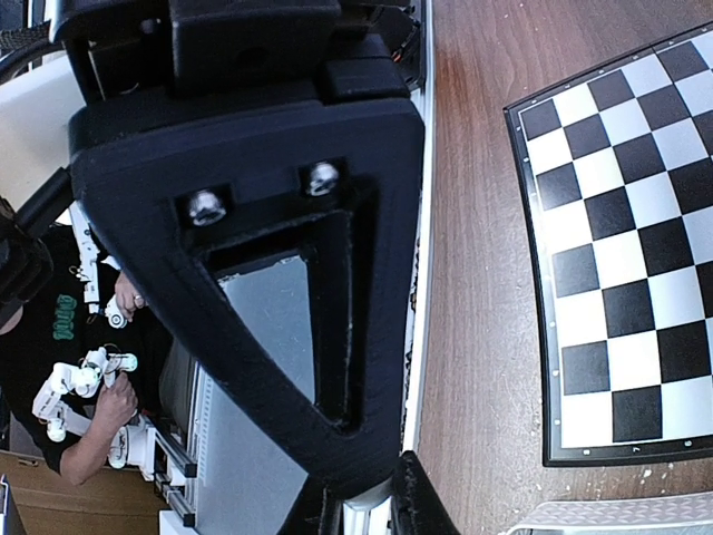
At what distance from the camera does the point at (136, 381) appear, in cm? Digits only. 82.0
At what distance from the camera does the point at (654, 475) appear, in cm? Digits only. 15.3
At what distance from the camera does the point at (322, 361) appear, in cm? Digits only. 9.1
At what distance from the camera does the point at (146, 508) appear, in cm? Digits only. 179.1
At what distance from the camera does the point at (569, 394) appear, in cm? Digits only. 19.9
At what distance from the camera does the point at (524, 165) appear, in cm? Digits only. 26.5
